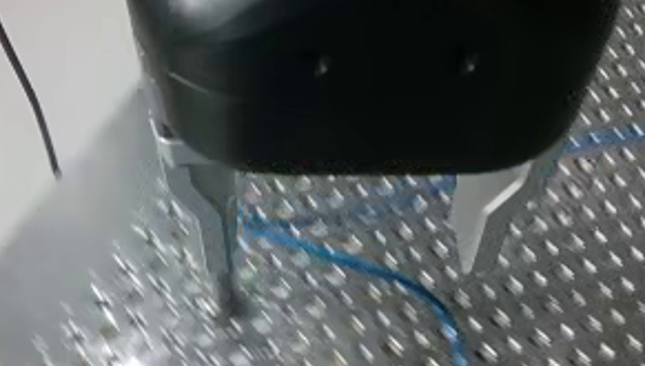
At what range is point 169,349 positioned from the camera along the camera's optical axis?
0.311 meters

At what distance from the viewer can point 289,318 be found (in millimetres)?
323

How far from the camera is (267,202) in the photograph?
1.172 ft

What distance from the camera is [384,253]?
346 millimetres

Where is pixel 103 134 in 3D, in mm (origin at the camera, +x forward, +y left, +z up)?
(373, 122, 27)

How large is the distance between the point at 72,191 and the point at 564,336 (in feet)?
0.854

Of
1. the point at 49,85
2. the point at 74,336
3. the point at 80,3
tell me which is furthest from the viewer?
the point at 80,3

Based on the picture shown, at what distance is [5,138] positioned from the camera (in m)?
0.376

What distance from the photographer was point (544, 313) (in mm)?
335

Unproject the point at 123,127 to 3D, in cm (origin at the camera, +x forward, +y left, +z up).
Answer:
(37.7, 11.2, 3.1)

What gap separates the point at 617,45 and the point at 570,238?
149 millimetres

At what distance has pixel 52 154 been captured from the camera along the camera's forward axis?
36.8 cm

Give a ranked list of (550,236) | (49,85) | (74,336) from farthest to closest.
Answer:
(49,85), (550,236), (74,336)

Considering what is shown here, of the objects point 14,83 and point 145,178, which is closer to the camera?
point 145,178

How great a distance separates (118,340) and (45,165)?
11.6 cm

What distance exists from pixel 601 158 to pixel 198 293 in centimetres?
23.7

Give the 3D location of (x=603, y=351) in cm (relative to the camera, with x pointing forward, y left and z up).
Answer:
(32.7, -13.6, -8.1)

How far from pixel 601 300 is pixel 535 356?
49mm

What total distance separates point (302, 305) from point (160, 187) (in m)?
0.101

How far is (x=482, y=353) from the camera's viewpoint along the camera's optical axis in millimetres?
321

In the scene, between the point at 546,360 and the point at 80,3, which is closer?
the point at 546,360

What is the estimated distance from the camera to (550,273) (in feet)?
1.138

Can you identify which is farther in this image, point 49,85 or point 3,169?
point 49,85
